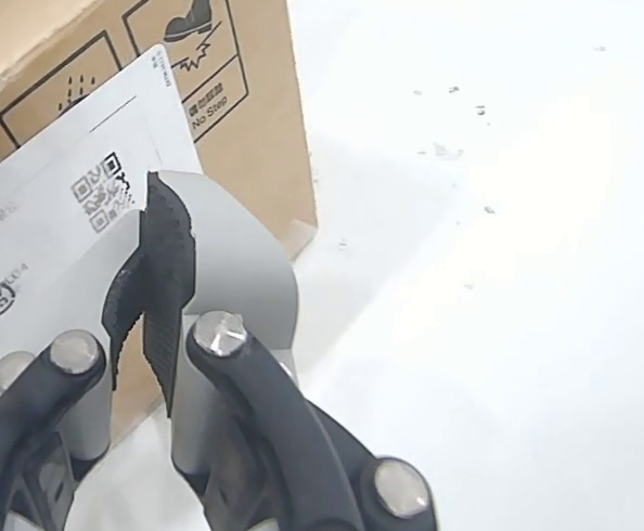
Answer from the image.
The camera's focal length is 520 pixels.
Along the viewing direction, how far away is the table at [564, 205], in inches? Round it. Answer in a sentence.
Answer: The table at [564, 205] has a depth from the camera of 10 inches.
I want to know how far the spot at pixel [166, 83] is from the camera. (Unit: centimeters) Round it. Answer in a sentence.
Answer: The distance from the camera to the spot at pixel [166, 83] is 13 centimeters.
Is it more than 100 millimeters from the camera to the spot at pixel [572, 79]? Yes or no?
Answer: yes
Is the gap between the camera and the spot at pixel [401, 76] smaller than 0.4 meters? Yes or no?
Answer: yes
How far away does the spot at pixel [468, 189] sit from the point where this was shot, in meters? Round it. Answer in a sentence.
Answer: The estimated depth of the spot at pixel [468, 189] from the camera is 0.27 meters.
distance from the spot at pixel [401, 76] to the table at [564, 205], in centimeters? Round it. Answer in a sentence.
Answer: The vector from the spot at pixel [401, 76] to the table at [564, 205] has a length of 11 centimeters.
